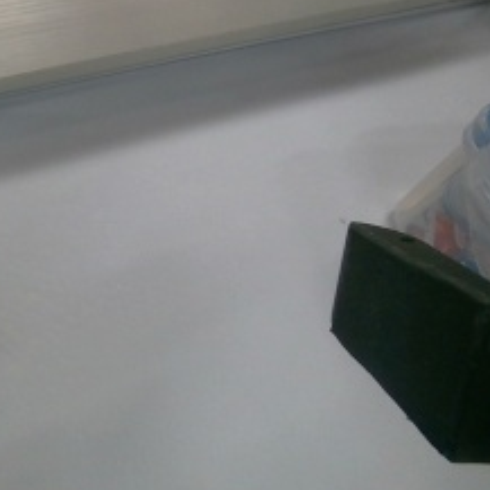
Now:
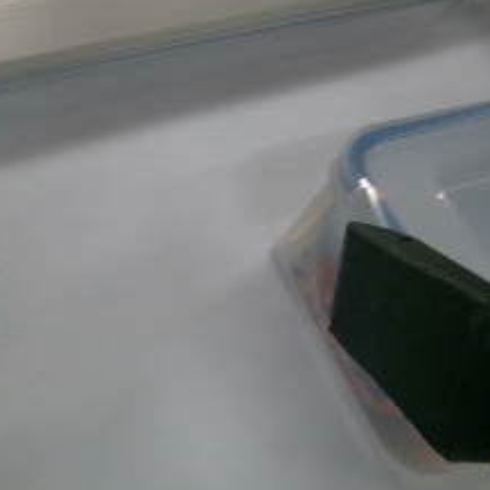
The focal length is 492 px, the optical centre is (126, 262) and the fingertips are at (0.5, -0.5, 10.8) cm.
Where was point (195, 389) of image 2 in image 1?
[215, 390]
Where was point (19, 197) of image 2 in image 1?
[52, 197]
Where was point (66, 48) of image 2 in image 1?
[102, 56]
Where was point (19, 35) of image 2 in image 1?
[56, 44]
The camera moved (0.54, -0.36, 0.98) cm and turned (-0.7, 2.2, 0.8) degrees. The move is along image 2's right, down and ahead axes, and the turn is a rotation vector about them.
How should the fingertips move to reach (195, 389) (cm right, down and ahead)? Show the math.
In image 1: (215, 390)
Lens distortion: small
Corrected for the turn = (215, 390) rotated by (0.7, -2.2, -0.8) degrees = (197, 382)
Disparity in y = 382 − 389 = -7 px, too small to triangulate
Depth by eye ≈ 18.4 cm
Right of the camera = (x − centre x) × depth / focal length = (195 − 126) × 18.4 / 492 = 2.6 cm
Down from the camera = (y − centre y) × depth / focal length = (389 − 262) × 18.4 / 492 = 4.7 cm
Offset = (right, down, depth) − fingertips = (2.6, 4.7, 18.4) − (0.5, -0.5, 10.8) = (2.1, 5.2, 7.6) cm
Would the fingertips close on that exact spot? no
